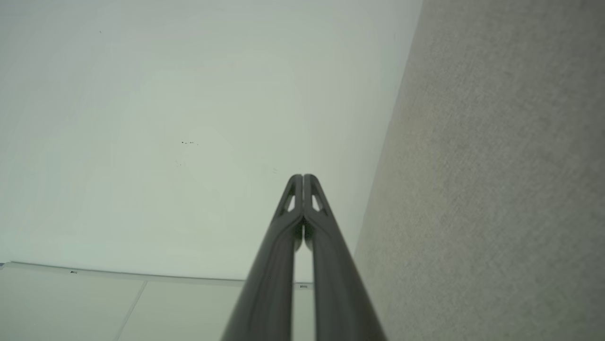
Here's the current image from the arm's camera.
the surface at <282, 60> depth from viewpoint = 531 millimeters
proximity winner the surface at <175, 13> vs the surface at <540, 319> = The surface at <540, 319>
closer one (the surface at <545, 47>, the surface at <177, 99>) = The surface at <545, 47>
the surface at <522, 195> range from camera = 140 millimeters
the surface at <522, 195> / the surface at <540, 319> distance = 73 millimeters
